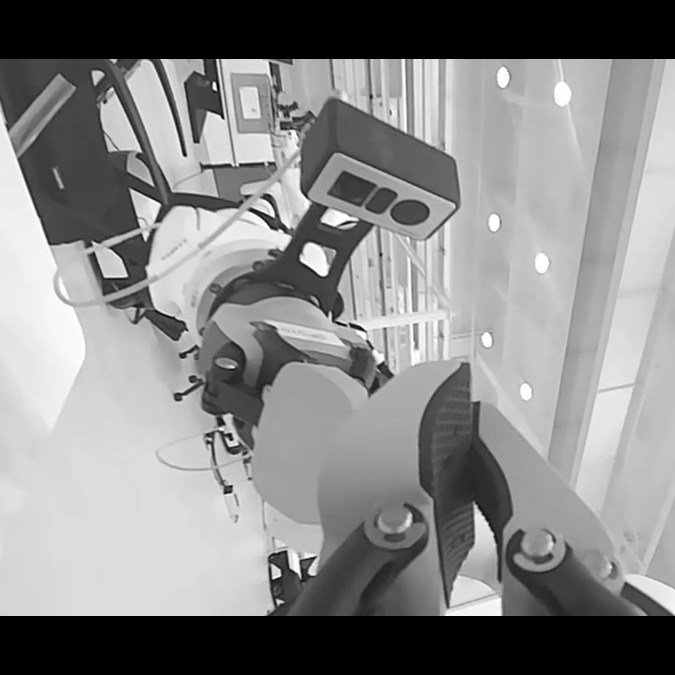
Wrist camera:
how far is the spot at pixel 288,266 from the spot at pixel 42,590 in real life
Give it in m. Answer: It comes to 2.15 m.
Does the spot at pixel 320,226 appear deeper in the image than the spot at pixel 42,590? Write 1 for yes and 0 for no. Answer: 0
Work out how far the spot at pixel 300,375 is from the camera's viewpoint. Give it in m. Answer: Estimated at 0.20 m.
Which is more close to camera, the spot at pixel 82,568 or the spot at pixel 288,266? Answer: The spot at pixel 288,266 is closest.
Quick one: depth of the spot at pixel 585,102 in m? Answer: Its depth is about 5.49 m.
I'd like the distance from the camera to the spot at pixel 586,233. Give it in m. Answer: Roughly 5.88 m from the viewpoint.
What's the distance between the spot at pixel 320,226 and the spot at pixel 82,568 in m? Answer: About 2.46 m, straight-line.
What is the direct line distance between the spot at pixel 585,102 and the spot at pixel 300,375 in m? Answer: 6.43 m or so.
